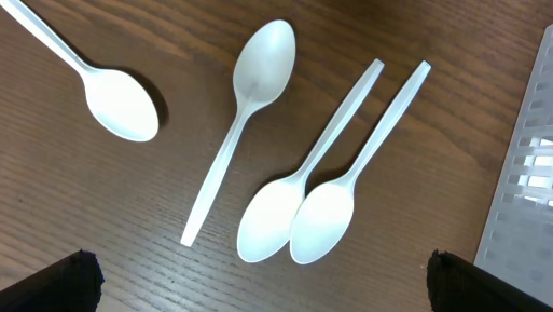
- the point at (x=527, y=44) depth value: 10.3 in
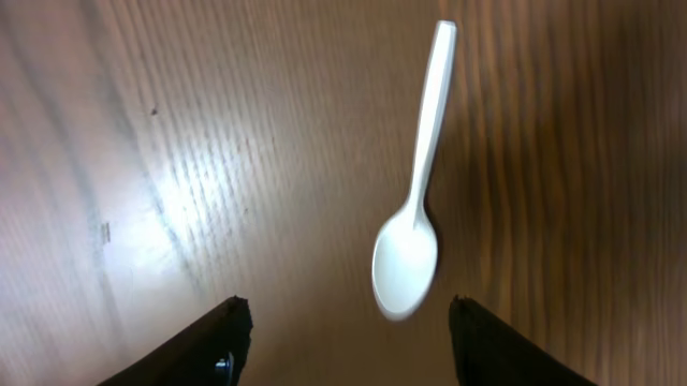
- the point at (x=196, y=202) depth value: 8.5 in
